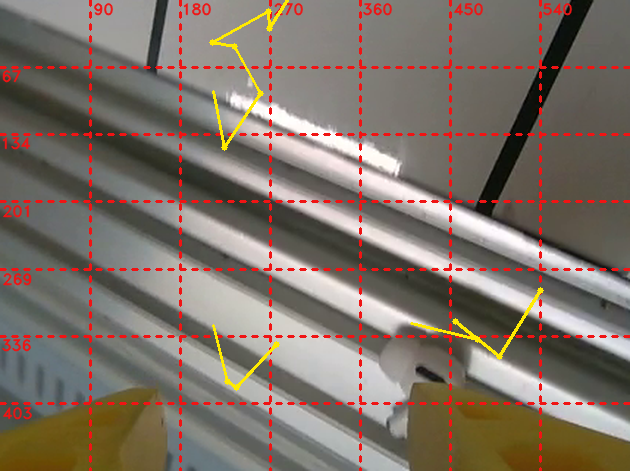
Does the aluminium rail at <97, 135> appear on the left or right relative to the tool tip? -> That's left.
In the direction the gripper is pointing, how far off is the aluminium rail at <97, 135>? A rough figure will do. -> Something like 112 millimetres.
